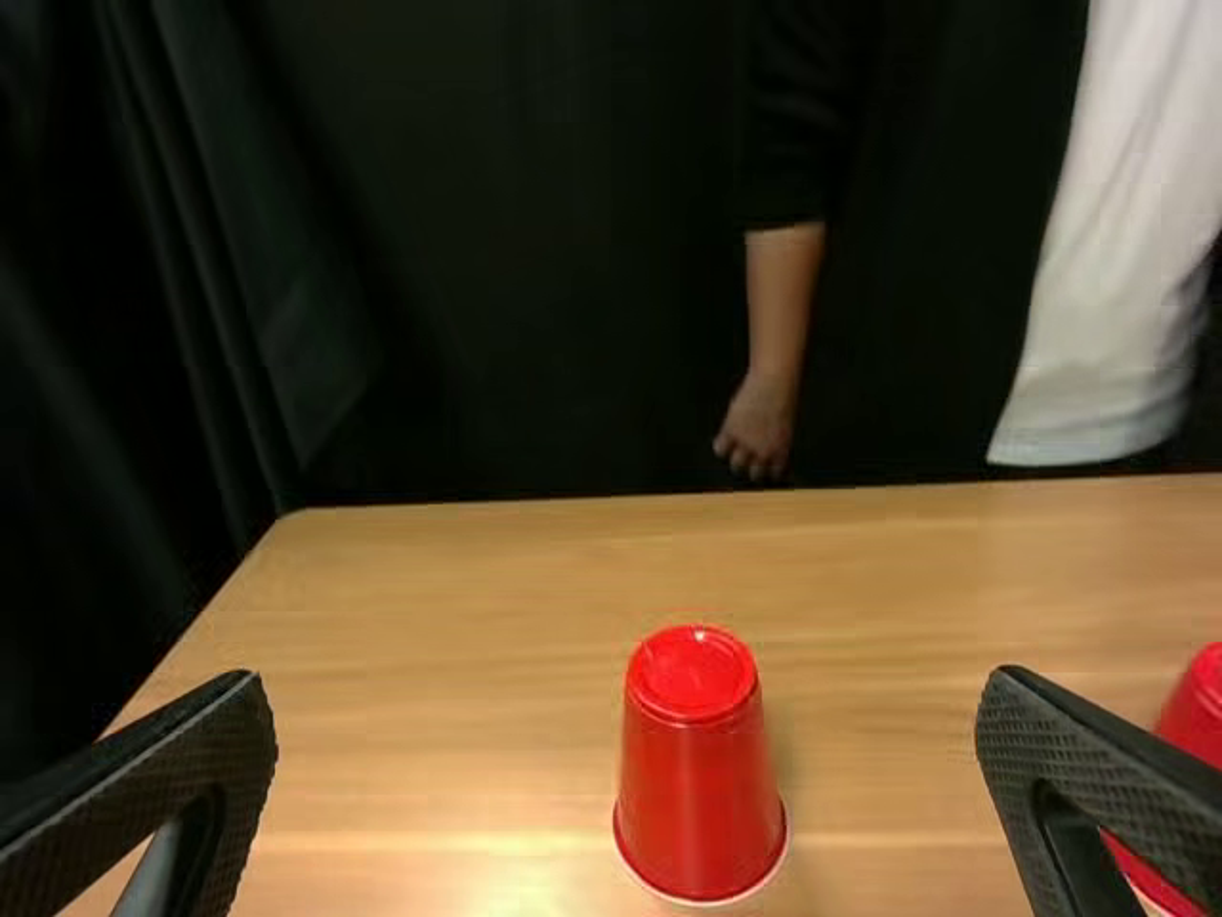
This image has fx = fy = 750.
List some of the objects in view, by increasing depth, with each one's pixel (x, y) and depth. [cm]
- red plastic cup: [699, 816]; 35.2 cm
- black curtain: [260, 260]; 68.0 cm

